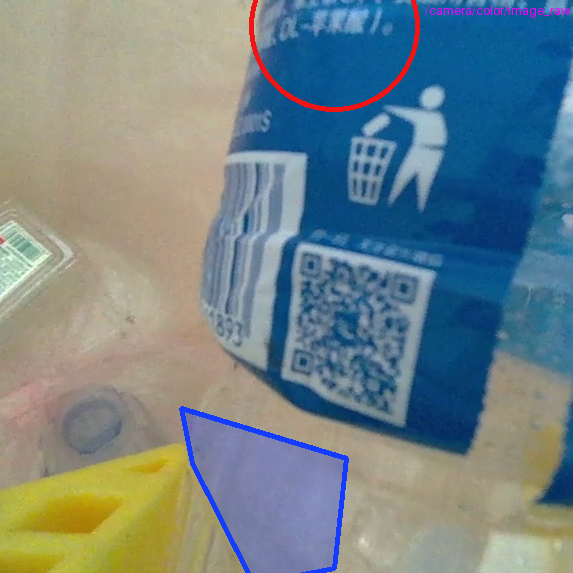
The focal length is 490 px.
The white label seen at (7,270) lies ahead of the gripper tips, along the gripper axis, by 16.7 cm.
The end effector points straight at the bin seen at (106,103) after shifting 9.6 cm to the left and 5.0 cm up.
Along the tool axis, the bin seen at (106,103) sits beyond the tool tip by 12.3 cm.
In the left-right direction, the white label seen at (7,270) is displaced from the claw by 19.2 cm to the left.
